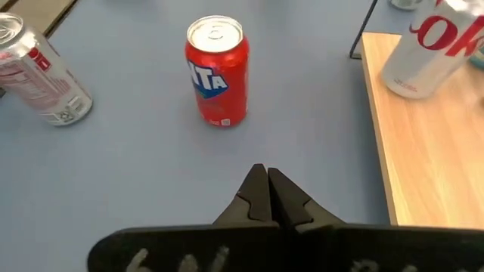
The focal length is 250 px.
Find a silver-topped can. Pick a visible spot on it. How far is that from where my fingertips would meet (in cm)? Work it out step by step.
Where the fingertips would meet: at (269, 179), depth ~ 10.9 cm
Silver-topped can: at (442, 38), depth ~ 22.7 cm
Ahead = object depth - fingertip depth = 22.7 - 10.9 = 11.8 cm
Right of the fingertips ~ 17.3 cm
Down from the fingertips ~ -11.1 cm
Total distance = sqrt(ahead**2 + right**2 + down**2) = sqrt(11.8**2 + 17.3**2 + (-11.1)**2) = 23.7 cm
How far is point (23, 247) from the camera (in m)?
0.250
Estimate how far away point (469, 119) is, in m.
0.287
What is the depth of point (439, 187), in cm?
24.4
